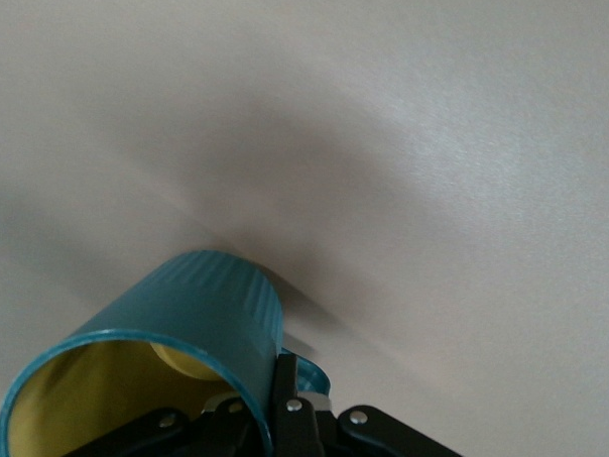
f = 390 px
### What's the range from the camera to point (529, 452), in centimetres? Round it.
~21 cm.

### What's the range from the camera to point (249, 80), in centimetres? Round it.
~18 cm.

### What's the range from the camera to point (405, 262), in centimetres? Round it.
~19 cm.

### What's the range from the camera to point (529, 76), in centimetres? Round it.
~17 cm.

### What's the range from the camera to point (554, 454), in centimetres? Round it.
~21 cm.

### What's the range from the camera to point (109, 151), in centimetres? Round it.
~20 cm.

